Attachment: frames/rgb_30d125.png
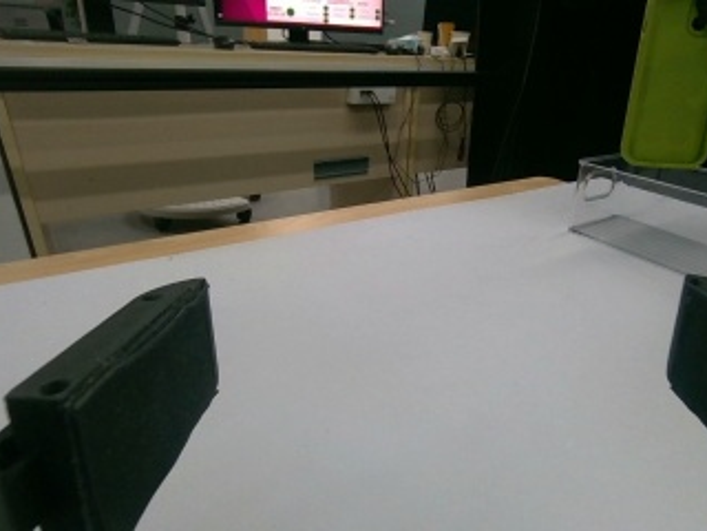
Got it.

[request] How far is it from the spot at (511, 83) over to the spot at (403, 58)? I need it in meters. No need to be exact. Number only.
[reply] 0.3
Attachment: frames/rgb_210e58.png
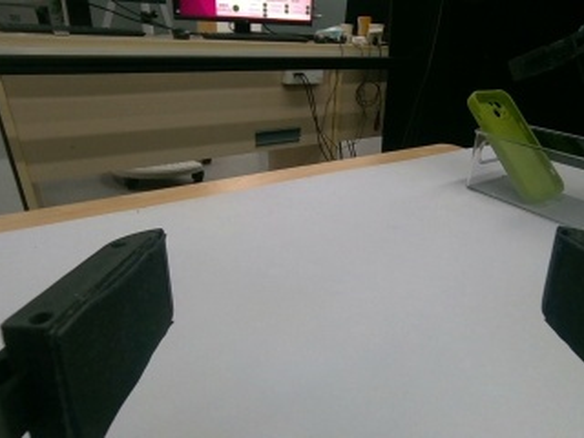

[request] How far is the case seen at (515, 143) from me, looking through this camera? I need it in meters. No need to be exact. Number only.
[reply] 0.4
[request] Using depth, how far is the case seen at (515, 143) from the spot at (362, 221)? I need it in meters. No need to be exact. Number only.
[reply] 0.2
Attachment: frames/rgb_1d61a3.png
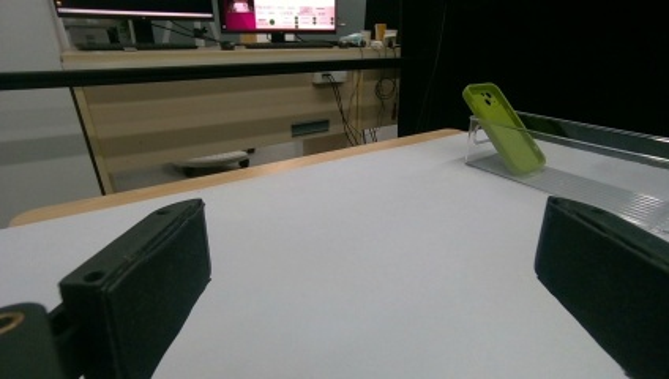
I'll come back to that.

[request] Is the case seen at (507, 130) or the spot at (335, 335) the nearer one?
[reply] spot at (335, 335)
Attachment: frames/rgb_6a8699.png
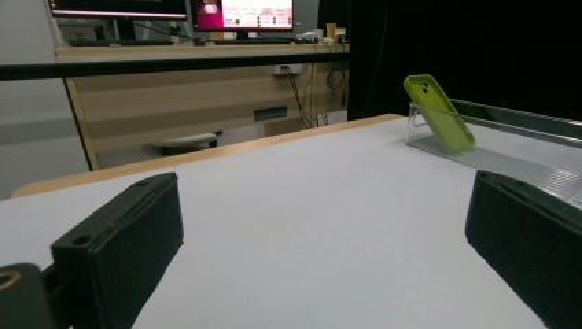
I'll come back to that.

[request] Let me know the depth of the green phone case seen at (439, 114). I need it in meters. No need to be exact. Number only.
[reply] 0.5
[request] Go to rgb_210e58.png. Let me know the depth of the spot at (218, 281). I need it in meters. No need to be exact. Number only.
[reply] 0.3
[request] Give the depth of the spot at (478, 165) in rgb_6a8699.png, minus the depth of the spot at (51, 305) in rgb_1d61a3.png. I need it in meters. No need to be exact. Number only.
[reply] 0.2
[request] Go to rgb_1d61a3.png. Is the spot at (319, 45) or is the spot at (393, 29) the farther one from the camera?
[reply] spot at (393, 29)
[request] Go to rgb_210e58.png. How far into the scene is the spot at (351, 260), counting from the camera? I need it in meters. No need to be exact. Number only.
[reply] 0.3
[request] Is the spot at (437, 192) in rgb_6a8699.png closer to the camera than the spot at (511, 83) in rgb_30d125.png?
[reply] yes
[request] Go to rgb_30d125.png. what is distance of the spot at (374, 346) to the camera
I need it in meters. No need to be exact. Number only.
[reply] 0.3
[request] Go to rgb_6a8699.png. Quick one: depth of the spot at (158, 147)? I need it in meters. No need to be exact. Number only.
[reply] 2.1
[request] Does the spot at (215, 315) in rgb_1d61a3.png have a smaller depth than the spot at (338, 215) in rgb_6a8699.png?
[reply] yes
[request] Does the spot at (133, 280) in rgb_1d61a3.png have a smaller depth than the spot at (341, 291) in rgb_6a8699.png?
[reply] yes
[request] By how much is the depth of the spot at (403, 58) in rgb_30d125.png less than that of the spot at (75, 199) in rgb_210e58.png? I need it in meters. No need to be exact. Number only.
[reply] 0.4
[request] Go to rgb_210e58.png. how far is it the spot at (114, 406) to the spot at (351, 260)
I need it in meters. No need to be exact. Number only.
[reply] 0.3
